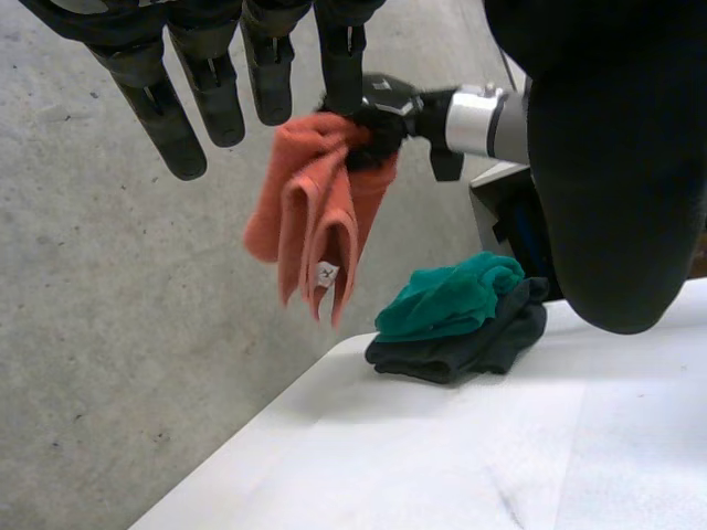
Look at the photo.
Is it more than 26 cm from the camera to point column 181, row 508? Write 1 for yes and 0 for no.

1

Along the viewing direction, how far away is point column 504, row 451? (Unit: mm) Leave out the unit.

422

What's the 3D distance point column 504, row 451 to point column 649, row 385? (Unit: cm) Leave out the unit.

15.7

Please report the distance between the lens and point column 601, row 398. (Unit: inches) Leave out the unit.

17.1

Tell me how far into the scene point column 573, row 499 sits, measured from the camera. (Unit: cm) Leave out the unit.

33.9

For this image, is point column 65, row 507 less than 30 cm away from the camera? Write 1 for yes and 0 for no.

0

